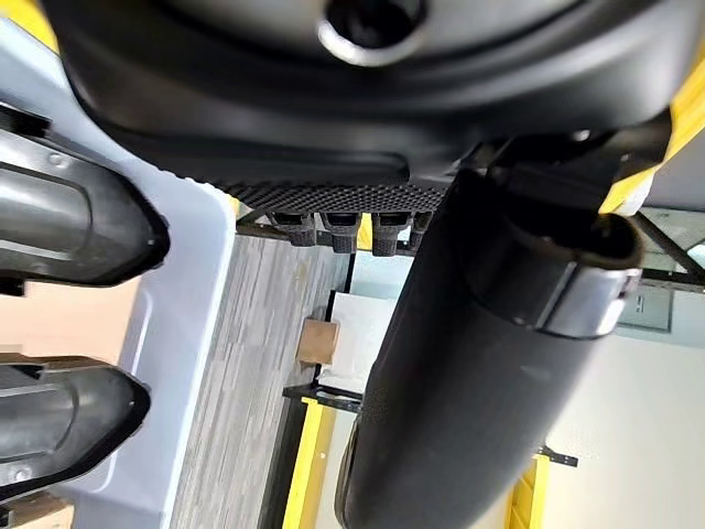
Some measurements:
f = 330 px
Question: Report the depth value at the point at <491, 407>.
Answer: 0.066m

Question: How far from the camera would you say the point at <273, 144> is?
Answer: 0.059m

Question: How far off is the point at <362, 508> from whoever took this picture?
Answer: 0.095m

